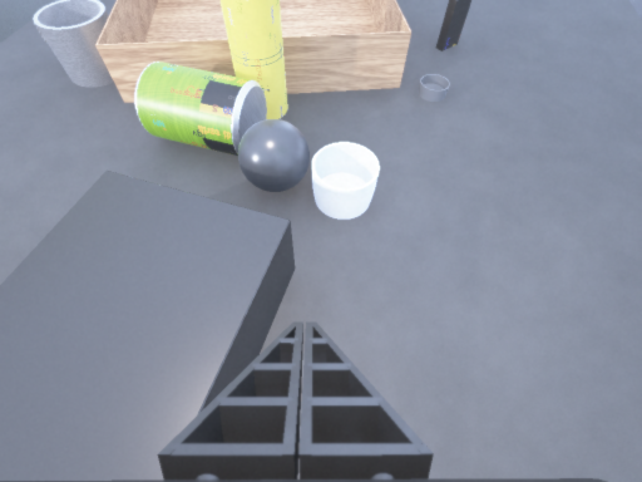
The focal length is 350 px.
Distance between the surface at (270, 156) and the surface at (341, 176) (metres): 0.085
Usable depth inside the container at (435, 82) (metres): 0.012
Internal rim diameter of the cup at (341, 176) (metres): 0.056
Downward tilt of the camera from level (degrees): 56
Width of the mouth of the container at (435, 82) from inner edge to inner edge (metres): 0.033
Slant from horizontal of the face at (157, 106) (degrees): 58
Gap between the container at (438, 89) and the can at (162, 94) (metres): 0.195
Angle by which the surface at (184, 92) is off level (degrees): 30
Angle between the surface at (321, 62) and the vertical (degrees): 0
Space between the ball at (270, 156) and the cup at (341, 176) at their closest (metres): 0.006
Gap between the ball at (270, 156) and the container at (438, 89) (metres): 0.188
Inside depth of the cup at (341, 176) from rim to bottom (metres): 0.036
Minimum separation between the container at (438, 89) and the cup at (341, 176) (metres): 0.163
